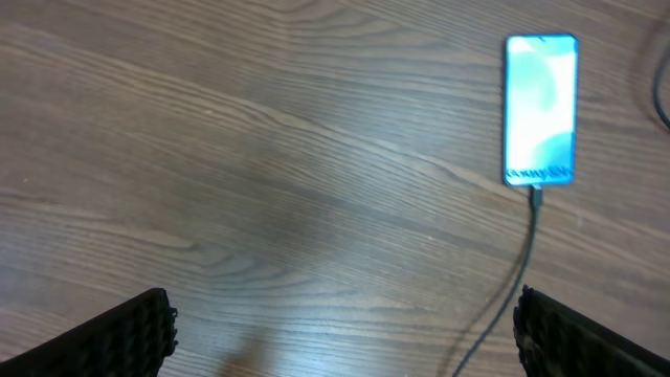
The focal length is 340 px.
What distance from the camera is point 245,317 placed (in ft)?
1.24

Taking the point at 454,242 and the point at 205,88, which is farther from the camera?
the point at 454,242

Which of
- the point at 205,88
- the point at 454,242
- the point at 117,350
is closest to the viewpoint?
the point at 117,350

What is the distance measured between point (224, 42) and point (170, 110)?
0.09 metres

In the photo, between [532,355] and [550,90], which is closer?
[532,355]

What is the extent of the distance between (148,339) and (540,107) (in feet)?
1.32

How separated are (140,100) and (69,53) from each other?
0.08m

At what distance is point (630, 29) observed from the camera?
1.195ft

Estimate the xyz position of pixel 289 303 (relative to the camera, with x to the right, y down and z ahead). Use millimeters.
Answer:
(-52, 127, 377)

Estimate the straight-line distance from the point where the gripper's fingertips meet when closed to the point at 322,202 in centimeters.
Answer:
27.4

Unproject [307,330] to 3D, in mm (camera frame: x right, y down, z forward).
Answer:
(-32, 158, 381)

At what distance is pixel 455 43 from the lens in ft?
1.18

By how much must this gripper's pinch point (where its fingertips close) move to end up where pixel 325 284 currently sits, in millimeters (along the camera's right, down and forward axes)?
(-11, 72, 281)

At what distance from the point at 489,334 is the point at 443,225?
140 millimetres

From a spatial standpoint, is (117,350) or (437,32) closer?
(117,350)

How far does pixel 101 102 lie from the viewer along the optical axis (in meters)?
0.35

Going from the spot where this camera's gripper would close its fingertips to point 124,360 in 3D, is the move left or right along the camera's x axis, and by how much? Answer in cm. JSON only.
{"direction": "left", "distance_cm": 4.9}

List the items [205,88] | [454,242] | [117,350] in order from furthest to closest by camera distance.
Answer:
[454,242], [205,88], [117,350]

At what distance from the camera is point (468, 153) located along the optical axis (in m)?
0.37

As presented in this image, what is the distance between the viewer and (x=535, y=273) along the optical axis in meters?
0.38

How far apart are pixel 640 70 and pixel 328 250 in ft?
1.29

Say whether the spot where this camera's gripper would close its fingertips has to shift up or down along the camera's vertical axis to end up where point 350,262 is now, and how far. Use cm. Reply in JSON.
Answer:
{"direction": "down", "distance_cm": 4.7}

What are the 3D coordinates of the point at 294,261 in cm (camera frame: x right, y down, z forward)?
(-4.5, 7.9, 37.3)

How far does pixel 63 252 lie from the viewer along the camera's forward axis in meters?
0.36

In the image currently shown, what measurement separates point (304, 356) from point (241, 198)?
0.630 ft

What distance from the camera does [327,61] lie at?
0.36 m

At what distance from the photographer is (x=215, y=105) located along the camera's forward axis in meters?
0.35
